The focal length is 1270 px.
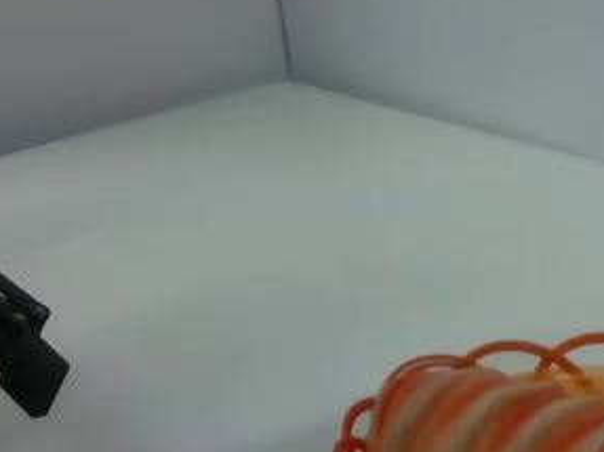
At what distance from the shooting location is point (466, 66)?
2.714 ft

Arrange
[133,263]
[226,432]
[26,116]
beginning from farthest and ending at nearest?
[26,116]
[133,263]
[226,432]

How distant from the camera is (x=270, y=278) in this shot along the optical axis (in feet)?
2.137

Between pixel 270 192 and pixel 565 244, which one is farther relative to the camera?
pixel 270 192

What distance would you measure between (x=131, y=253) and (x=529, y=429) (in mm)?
405

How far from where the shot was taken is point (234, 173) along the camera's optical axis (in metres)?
0.830

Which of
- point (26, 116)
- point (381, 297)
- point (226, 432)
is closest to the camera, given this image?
point (226, 432)

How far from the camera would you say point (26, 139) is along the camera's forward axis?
3.172 ft

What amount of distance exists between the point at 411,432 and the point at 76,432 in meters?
0.204

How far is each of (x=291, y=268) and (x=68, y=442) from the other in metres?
0.177

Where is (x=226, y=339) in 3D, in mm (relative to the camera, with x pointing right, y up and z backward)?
(-35, -53, -591)

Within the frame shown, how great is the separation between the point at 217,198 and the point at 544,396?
1.456 ft

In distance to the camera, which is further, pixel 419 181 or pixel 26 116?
pixel 26 116

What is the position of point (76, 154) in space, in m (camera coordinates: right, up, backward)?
(-0.161, 0.051, -0.932)

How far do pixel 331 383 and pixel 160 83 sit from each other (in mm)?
518

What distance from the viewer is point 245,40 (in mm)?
1030

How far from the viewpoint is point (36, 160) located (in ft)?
3.048

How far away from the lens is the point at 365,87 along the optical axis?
3.118ft

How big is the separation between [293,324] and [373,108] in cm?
36.5

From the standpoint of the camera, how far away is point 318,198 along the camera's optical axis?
76.0 cm

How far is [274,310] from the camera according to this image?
2.012ft

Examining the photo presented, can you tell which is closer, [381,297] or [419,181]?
[381,297]

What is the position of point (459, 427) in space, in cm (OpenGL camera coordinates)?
(4.5, -5.8, -35.9)
